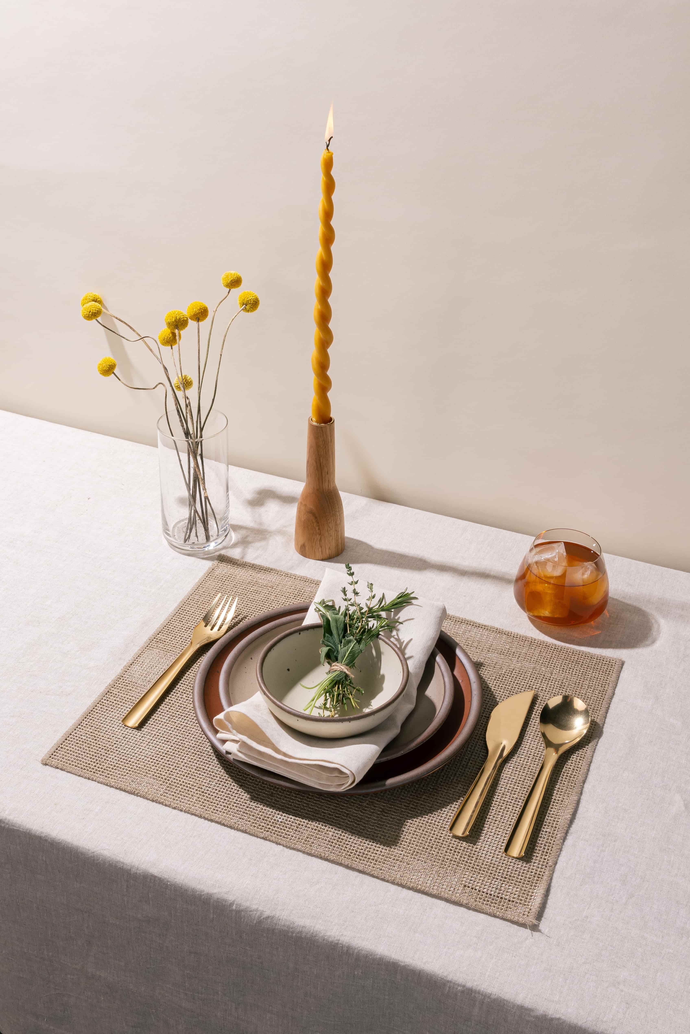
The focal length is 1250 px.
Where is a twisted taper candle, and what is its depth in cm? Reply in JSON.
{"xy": [324, 297], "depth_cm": 126.4}
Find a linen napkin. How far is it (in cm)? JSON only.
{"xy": [331, 754], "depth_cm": 104.5}
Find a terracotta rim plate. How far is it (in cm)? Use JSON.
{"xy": [380, 770], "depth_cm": 107.2}
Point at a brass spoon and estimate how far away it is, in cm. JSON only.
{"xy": [557, 741], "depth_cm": 113.7}
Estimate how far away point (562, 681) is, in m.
1.212
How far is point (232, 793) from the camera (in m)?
1.075
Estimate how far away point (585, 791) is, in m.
1.108
